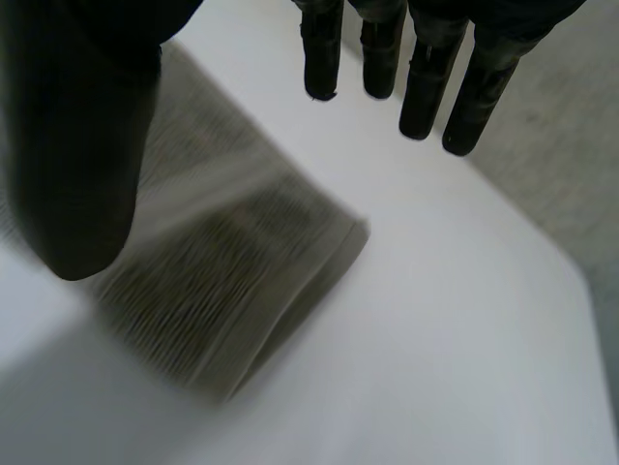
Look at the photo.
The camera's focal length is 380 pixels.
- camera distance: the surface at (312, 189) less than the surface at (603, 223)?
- yes
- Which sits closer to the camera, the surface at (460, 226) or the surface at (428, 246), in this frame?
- the surface at (428, 246)
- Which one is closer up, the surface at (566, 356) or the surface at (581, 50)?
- the surface at (566, 356)
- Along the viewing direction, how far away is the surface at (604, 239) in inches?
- 22.4 inches
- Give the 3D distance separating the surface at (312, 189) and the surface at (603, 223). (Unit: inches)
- 19.0 inches
